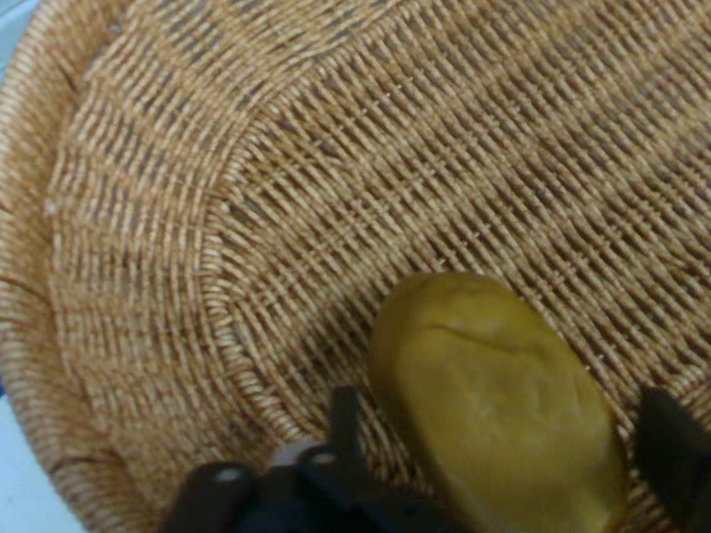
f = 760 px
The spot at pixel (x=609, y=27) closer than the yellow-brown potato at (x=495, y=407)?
No

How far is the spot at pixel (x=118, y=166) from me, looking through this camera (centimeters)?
Roughly 25.1 cm

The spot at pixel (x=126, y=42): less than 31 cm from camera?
Yes

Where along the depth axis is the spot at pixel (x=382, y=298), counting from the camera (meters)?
Roughly 0.255 m

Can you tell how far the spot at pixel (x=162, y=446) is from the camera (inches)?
Roughly 8.5 in

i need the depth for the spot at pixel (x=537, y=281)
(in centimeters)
Roughly 25.3 cm

